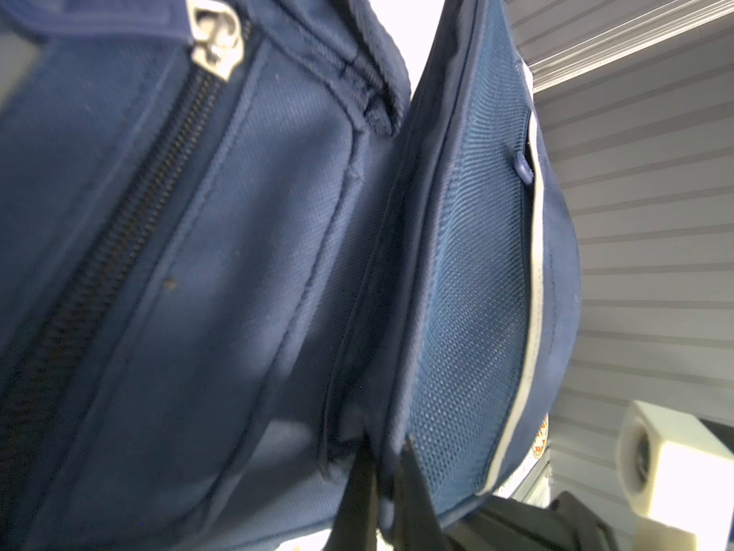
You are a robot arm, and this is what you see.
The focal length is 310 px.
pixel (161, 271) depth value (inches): 3
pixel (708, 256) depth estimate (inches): 18
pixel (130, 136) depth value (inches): 3
